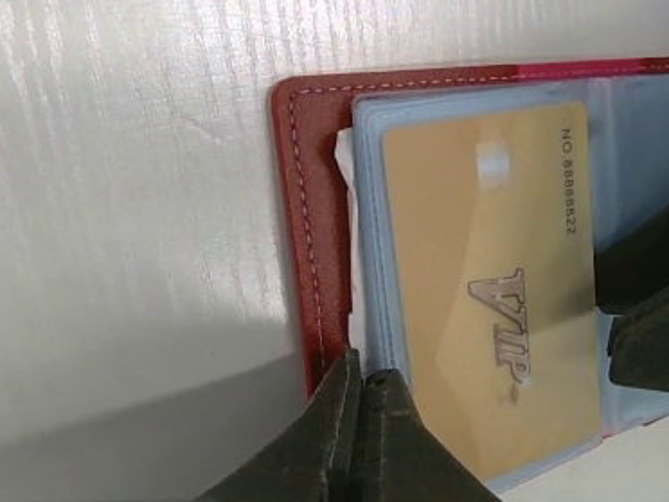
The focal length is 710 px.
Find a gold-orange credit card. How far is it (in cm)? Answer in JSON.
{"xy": [491, 197], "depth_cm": 15.4}
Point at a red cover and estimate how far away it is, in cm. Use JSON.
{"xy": [315, 103], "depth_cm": 13.8}
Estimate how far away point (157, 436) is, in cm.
13.6
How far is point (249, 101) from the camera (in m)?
0.134
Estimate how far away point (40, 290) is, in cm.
12.1
